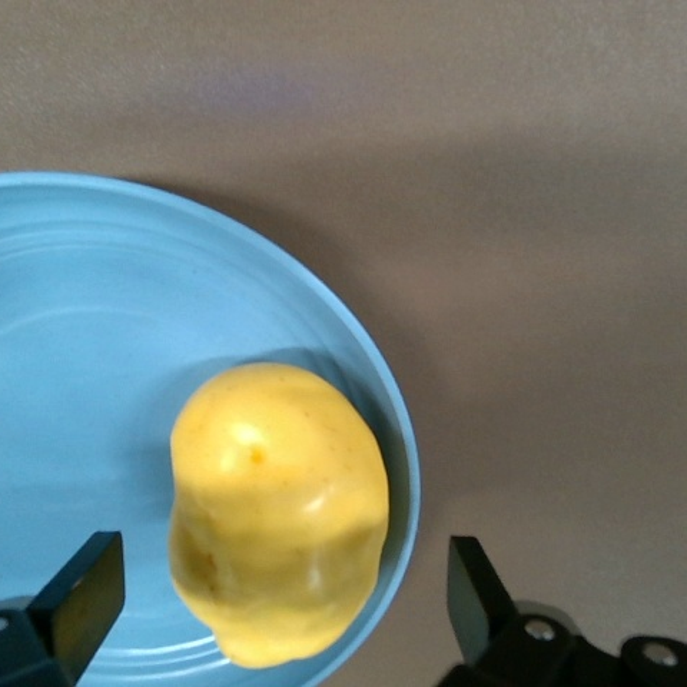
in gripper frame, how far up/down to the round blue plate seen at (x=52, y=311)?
6.9 cm up
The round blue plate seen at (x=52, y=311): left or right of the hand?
Left
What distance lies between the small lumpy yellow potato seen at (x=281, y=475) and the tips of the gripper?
3.3 cm
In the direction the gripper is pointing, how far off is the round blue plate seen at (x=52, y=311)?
1.2 cm
